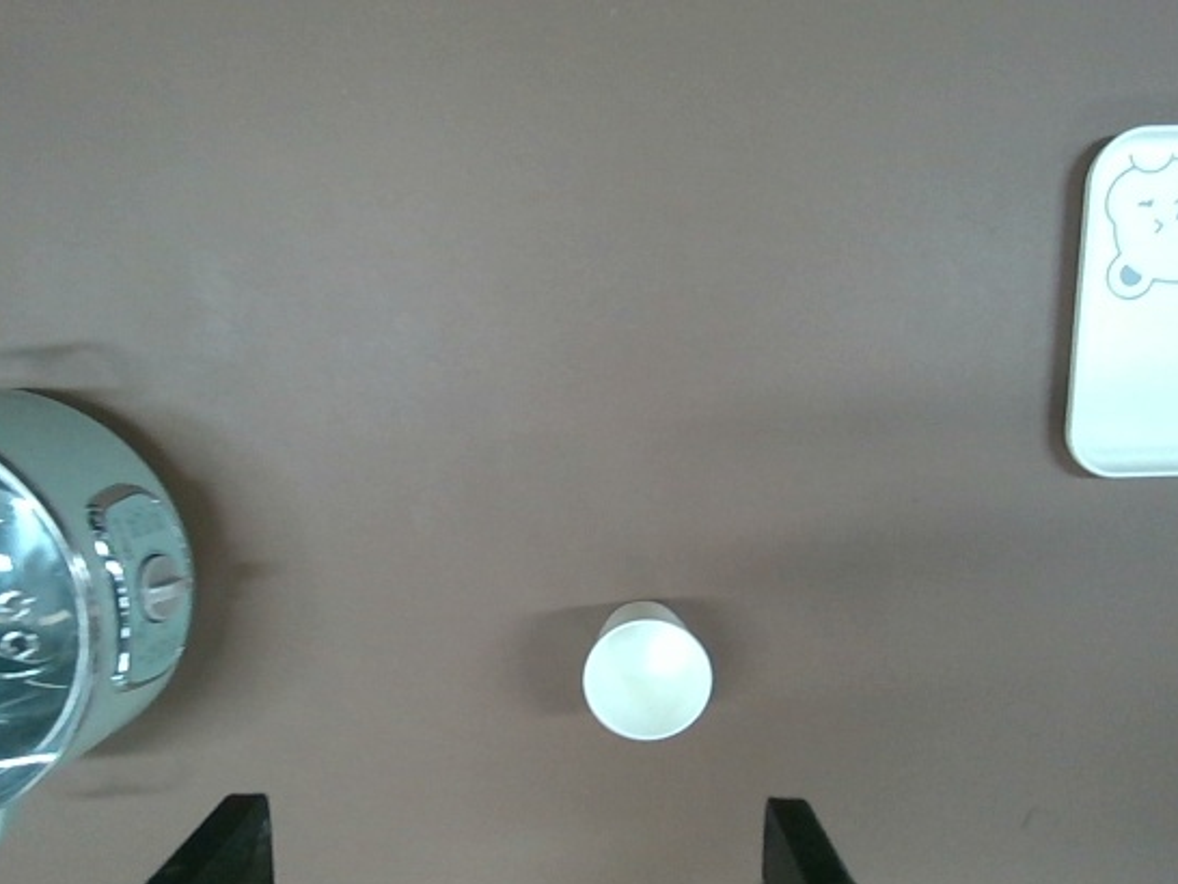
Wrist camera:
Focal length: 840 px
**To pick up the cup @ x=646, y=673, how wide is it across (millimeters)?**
80 mm.

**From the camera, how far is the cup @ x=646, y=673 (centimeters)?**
51.0 cm.

